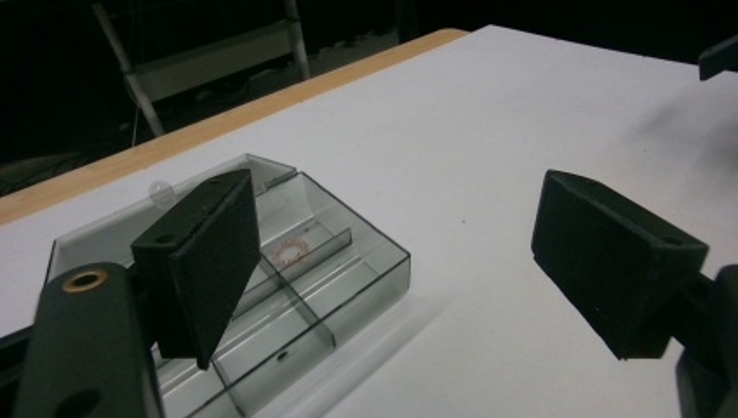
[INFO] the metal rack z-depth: 151 centimeters
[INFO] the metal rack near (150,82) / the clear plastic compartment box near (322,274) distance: 160 centimeters
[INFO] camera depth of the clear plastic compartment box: 27 centimeters
